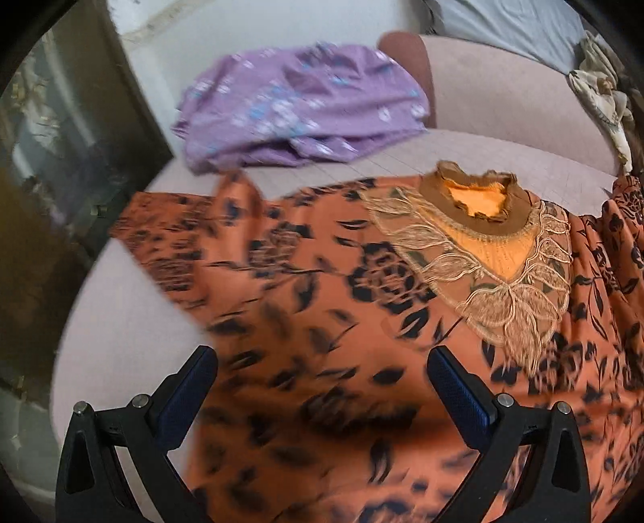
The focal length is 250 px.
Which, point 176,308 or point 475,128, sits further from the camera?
point 475,128

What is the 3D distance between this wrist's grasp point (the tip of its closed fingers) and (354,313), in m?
0.049

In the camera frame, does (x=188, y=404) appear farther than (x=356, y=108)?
No

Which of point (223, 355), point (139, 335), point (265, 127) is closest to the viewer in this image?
point (223, 355)

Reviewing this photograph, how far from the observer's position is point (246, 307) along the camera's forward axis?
18.7 centimetres

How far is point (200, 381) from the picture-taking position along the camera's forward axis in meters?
0.086

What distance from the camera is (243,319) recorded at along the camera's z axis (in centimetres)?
18.1

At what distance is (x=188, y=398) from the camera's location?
7.4cm

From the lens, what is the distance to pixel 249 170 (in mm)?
352

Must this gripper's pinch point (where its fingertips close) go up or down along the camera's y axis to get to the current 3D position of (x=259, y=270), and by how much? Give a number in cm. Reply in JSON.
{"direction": "up", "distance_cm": 4.0}

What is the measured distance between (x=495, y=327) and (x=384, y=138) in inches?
12.45

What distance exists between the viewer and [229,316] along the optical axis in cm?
18.4

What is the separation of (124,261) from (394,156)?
444mm

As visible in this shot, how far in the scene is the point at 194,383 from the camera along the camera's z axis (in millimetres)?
81

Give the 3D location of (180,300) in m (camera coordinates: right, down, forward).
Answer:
(-0.140, 0.024, 0.217)

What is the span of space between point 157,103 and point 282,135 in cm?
84.4

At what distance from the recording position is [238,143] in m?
0.299

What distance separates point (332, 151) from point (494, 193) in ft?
0.715

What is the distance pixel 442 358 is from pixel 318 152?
0.299 meters

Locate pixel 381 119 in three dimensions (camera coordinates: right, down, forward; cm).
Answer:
(9.7, -25.2, 32.9)

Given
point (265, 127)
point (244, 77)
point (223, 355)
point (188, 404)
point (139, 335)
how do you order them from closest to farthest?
point (188, 404), point (223, 355), point (139, 335), point (265, 127), point (244, 77)

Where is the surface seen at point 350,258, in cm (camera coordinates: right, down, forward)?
(2.5, -1.6, 20.7)

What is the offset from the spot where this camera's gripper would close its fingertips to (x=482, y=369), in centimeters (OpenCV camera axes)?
(11.0, 2.8, 0.2)

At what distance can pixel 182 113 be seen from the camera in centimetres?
45.2

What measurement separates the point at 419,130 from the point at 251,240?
1.145ft

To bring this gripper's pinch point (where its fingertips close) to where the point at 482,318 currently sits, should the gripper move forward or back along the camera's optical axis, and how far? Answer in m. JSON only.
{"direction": "forward", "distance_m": 0.020}

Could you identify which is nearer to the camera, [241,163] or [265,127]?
[265,127]
